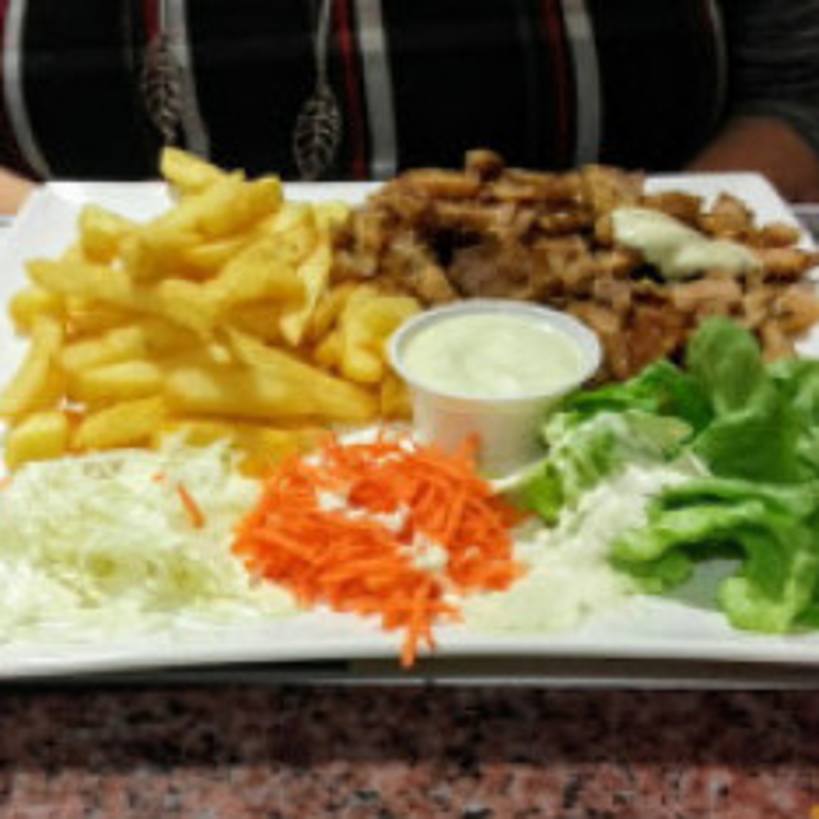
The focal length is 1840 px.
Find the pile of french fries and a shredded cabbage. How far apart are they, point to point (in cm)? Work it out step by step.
Pile of french fries: at (201, 330), depth ≈ 52.7 cm
Shredded cabbage: at (106, 554), depth ≈ 49.4 cm
Gap across the image ≈ 6.7 cm
Depth gap = 52.7 - 49.4 = 3.3 cm
Straight-line distance = √(gap across the image² + depth gap²) = √(6.7² + 3.3²) = 7.5 cm
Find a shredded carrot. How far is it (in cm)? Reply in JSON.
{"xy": [383, 533], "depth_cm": 49.3}
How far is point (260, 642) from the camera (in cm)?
46.2
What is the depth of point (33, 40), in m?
0.73
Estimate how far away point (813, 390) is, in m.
0.51
